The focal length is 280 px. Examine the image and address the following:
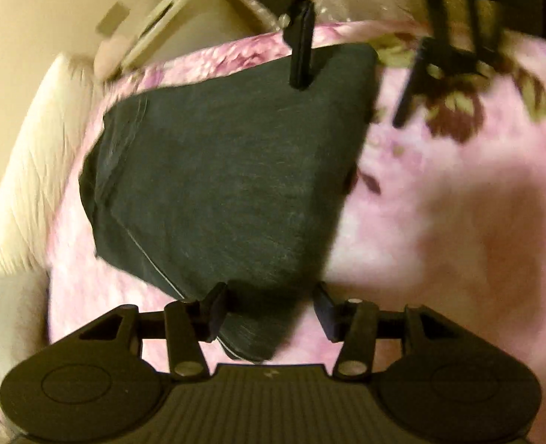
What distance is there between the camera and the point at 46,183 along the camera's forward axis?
72.1cm

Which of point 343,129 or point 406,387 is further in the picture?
point 343,129

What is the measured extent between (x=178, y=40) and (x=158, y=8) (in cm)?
16.3

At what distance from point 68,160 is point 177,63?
0.648 metres

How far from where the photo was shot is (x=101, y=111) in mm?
722

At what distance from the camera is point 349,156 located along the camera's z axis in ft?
0.596

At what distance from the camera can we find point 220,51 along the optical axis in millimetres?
340

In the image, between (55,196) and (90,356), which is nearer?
(90,356)

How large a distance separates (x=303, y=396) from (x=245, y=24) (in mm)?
1175

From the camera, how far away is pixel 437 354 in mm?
60

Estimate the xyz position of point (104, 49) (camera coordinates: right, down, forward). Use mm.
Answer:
(-648, -669, 751)

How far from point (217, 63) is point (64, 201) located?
777 millimetres

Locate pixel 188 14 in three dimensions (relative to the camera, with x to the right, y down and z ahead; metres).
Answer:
(-0.283, -0.694, 0.694)

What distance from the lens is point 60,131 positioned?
706 mm

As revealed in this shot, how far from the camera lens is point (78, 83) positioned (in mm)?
698

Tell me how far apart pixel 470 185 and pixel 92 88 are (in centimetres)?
108.0

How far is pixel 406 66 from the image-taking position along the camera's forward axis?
0.171 metres

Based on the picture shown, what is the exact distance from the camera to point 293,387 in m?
0.056

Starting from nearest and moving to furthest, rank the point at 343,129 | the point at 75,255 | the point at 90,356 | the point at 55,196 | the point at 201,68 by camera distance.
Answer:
the point at 90,356 → the point at 343,129 → the point at 201,68 → the point at 75,255 → the point at 55,196

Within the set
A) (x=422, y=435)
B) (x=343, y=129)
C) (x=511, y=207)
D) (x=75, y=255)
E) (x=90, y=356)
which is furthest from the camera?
(x=75, y=255)

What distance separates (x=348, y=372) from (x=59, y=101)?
3.520 ft

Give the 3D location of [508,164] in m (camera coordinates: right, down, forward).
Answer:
(0.144, -0.036, 0.119)

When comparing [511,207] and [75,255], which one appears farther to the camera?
[75,255]
